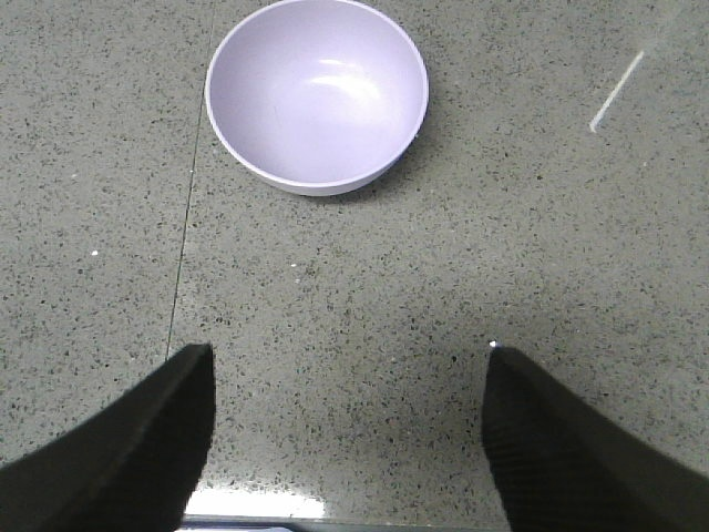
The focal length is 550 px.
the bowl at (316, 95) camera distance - 38.0 cm.
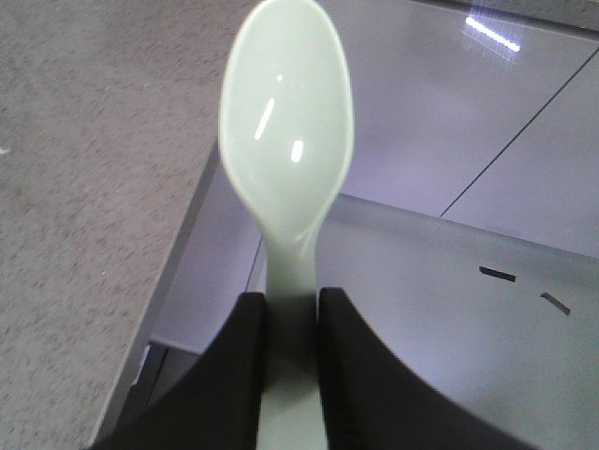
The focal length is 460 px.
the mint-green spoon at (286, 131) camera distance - 10.2 cm.
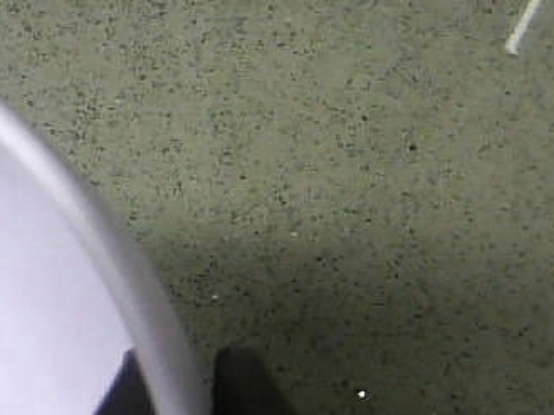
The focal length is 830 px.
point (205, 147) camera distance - 39.4 cm.
